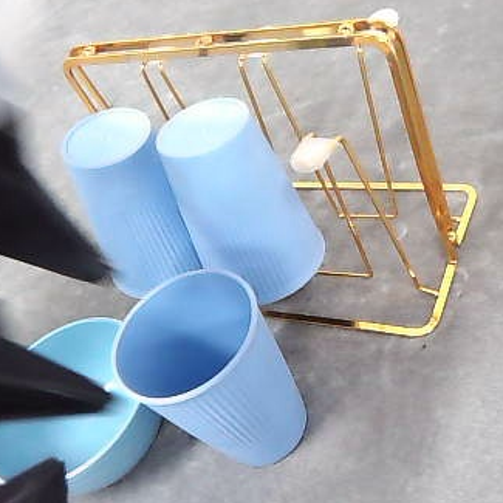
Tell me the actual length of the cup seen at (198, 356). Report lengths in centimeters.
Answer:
11.3 centimeters
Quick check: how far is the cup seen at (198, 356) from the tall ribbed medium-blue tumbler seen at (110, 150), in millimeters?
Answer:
132 millimeters
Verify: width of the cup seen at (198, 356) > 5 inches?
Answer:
no
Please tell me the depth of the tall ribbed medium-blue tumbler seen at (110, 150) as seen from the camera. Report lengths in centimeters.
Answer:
41.1 centimeters
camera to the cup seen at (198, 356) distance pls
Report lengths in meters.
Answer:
0.404 meters
